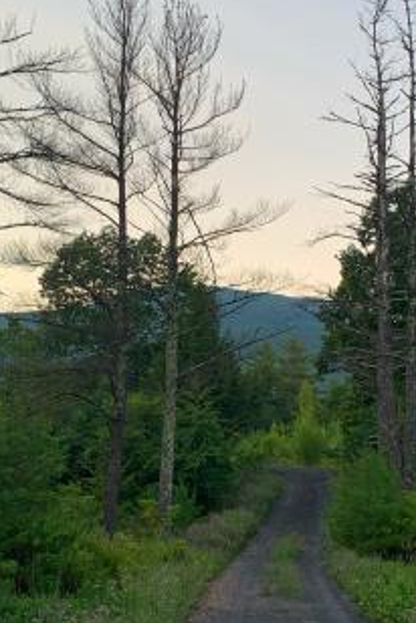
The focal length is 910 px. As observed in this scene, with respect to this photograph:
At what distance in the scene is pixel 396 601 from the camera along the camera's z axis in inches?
558

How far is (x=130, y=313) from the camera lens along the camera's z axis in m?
23.9

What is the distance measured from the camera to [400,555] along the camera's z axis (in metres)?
20.9

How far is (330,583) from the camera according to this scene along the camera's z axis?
68.6 ft

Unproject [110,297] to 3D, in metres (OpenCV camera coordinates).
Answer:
(-2.52, -0.35, 23.78)

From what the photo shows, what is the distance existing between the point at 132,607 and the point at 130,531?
12133mm

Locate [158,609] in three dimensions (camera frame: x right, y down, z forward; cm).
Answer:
(-74, 447, 1344)

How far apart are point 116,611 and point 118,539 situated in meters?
7.58

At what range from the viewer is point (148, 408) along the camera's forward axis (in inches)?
1493

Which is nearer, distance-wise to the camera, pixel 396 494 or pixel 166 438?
pixel 396 494

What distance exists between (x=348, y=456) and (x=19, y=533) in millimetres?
30066

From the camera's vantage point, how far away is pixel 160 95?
25.8 metres

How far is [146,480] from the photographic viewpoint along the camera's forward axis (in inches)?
1511

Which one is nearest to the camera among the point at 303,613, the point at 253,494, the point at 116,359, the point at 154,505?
the point at 303,613

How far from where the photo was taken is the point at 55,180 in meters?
21.6

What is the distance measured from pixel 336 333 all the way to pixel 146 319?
1460cm

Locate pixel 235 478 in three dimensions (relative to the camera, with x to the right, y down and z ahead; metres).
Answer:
(1.42, 8.72, 46.93)

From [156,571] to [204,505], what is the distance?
24450 millimetres

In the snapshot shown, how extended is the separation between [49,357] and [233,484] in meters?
21.4

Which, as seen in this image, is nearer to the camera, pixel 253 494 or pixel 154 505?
pixel 154 505

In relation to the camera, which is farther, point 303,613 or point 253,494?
point 253,494

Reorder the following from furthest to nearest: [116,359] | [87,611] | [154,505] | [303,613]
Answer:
[154,505] → [116,359] → [303,613] → [87,611]

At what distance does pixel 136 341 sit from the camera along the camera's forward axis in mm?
22856
